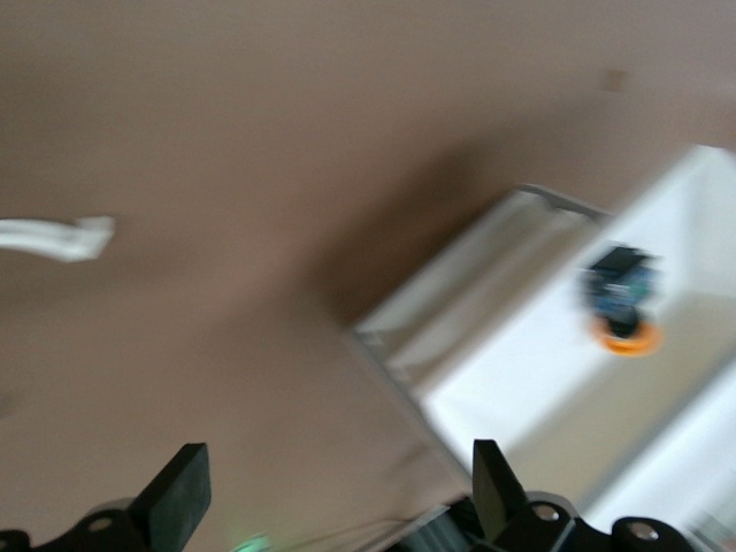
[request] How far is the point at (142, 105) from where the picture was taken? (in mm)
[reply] 306 mm
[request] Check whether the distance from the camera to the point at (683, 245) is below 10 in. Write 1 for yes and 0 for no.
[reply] 0
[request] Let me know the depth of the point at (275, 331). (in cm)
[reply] 45.6 cm
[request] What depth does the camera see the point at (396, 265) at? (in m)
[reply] 0.497 m
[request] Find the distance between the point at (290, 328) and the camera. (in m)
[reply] 0.464 m
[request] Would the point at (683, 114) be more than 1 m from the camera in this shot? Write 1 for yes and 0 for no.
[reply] 0
